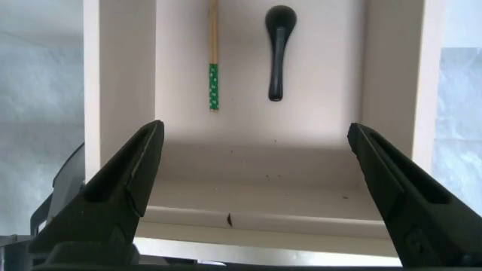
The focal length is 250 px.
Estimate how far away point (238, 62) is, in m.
0.394
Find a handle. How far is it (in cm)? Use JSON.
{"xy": [275, 94], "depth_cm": 38.3}
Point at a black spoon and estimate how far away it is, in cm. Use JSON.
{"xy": [280, 15], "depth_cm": 37.3}
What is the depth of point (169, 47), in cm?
39.5
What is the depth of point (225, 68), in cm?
39.4
